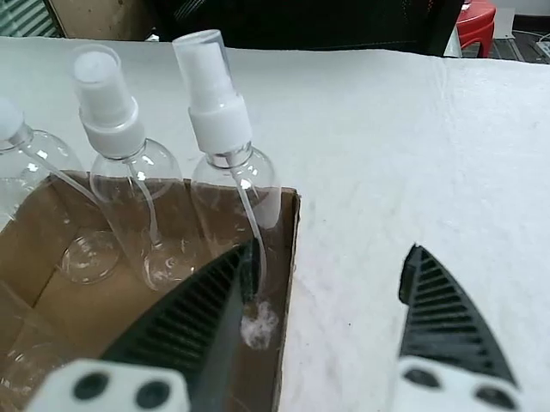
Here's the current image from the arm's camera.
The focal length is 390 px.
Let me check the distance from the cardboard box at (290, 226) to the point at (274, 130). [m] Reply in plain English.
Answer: A string stretched from the cardboard box at (290, 226) to the point at (274, 130) would measure 0.141 m.
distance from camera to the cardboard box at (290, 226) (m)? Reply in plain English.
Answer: Along the camera's viewing axis, the cardboard box at (290, 226) is 0.221 m out.
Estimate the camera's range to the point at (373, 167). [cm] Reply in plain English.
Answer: From where the picture was taken, the point at (373, 167) is about 30.4 cm away.
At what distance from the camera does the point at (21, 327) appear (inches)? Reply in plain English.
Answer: The estimated depth of the point at (21, 327) from the camera is 8.8 in.
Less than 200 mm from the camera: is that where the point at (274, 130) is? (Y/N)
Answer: N
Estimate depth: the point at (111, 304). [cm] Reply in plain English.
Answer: The camera is separated from the point at (111, 304) by 23.5 cm.
